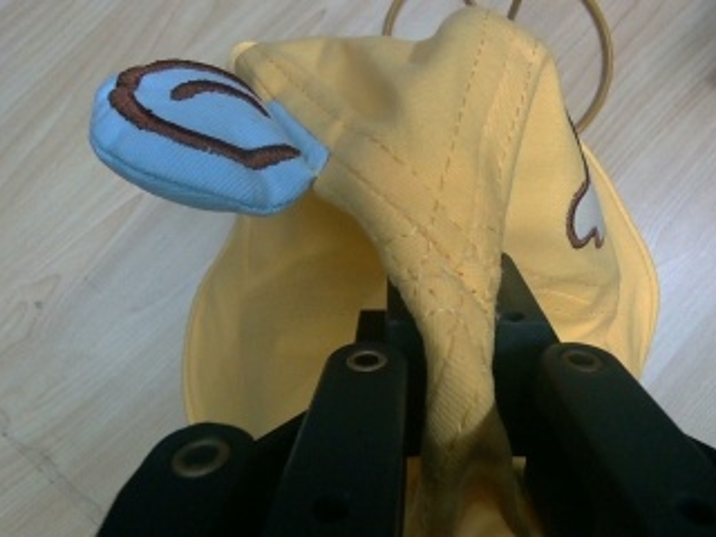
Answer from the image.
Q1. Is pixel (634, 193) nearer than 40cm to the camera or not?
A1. Yes.

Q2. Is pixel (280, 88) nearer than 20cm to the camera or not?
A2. Yes.

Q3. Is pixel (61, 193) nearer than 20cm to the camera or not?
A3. No.

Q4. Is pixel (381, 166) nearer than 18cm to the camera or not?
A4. Yes.

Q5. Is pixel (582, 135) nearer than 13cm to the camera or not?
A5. No.

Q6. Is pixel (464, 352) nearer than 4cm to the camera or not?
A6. No.

